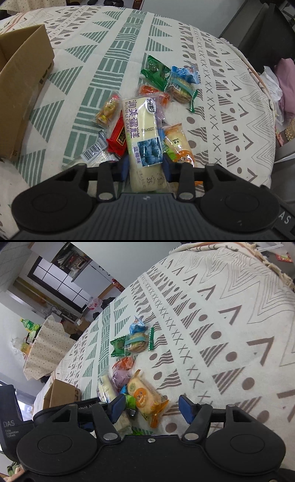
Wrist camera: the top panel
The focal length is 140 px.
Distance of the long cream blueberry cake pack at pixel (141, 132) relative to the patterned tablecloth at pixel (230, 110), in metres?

Estimated: 0.240 m.

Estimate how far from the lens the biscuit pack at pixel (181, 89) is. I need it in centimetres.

The depth is 23.3 cm.

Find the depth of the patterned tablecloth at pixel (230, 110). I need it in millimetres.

Somewhere near 273 mm.

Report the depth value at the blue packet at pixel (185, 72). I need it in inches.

It's roughly 10.0 in from the lens.

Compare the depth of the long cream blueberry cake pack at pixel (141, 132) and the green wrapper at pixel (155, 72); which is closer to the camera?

The long cream blueberry cake pack is nearer.

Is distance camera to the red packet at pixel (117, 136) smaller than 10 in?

Yes.

